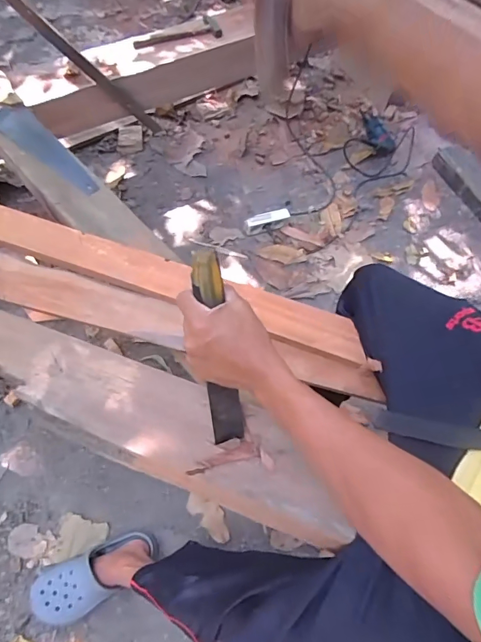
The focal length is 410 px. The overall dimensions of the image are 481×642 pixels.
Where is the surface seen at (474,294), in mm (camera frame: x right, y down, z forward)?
(731, -86, 1392)

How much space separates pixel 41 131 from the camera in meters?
0.908

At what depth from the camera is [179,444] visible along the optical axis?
19.58 inches

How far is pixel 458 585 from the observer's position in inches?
10.70

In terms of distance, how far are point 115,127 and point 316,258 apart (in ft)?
3.203

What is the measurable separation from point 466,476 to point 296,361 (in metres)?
0.259

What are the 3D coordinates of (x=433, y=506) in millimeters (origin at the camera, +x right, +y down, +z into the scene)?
(130, 126, 303)

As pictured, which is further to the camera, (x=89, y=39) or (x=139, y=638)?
(x=89, y=39)

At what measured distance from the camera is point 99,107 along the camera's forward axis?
1197 mm

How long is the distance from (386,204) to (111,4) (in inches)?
75.78

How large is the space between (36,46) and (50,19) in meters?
0.222

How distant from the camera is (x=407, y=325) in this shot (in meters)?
0.660

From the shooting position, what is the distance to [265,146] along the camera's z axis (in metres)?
1.664

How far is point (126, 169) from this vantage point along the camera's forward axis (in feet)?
5.119

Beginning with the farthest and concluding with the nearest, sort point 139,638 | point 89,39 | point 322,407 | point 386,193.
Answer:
1. point 89,39
2. point 386,193
3. point 139,638
4. point 322,407

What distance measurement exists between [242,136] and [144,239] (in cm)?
110.3

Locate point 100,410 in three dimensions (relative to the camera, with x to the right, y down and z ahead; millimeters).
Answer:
(-176, 111, 505)

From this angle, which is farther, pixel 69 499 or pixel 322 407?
pixel 69 499

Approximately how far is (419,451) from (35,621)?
886 mm

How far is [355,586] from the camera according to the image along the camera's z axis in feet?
1.524

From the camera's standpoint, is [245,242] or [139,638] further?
[245,242]

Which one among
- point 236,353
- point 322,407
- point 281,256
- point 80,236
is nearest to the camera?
point 322,407

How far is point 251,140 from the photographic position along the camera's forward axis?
5.450 feet
